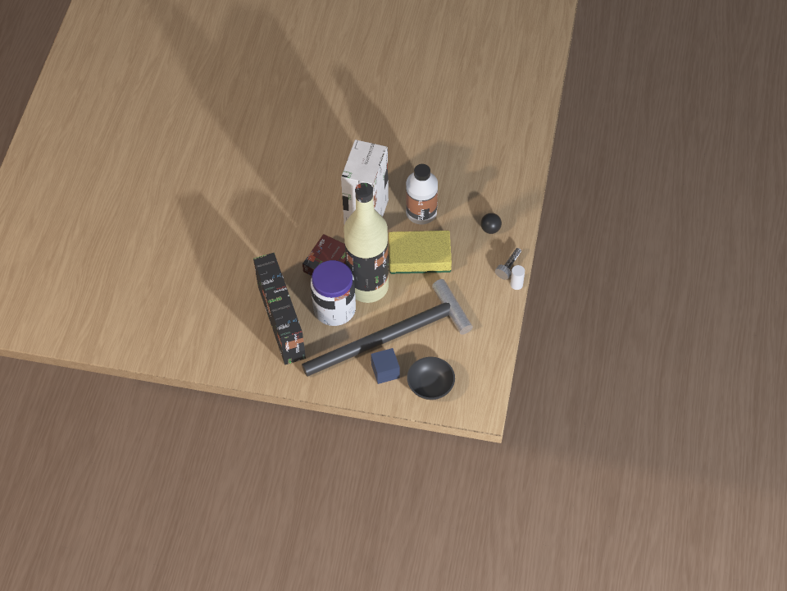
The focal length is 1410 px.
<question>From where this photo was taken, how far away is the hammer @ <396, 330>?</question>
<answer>8.3 ft.</answer>
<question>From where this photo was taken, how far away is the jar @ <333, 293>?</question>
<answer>8.1 ft.</answer>
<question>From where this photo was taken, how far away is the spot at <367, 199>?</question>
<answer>7.7 ft.</answer>
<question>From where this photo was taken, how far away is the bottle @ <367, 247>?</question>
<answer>8.0 ft.</answer>
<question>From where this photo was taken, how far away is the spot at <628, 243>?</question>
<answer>11.9 ft.</answer>
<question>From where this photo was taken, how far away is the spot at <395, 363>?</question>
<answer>8.1 ft.</answer>
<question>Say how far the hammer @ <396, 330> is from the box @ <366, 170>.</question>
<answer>1.0 ft.</answer>
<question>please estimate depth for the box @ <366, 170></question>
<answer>8.3 ft.</answer>
